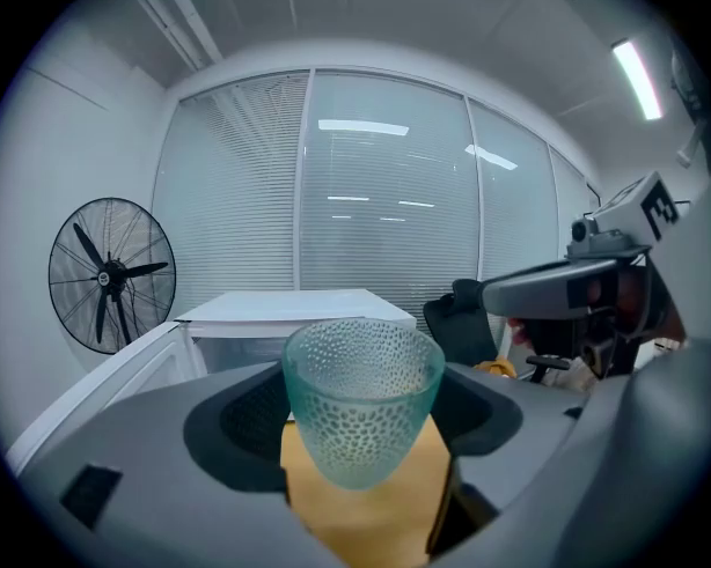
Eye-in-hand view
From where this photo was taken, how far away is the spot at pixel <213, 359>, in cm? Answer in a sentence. The spot at pixel <213, 359> appears at a camera distance of 30.6 centimetres.
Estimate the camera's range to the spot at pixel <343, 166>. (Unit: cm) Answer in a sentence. The spot at pixel <343, 166> is at a depth of 81.0 centimetres.
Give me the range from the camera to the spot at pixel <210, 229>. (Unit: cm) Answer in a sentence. From where the picture was taken, the spot at pixel <210, 229> is about 77.7 centimetres away.
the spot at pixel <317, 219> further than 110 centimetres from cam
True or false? False
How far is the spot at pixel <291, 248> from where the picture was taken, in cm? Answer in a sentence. Seen from the camera, the spot at pixel <291, 248> lies at a depth of 84.6 centimetres.
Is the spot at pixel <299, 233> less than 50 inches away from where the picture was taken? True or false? True
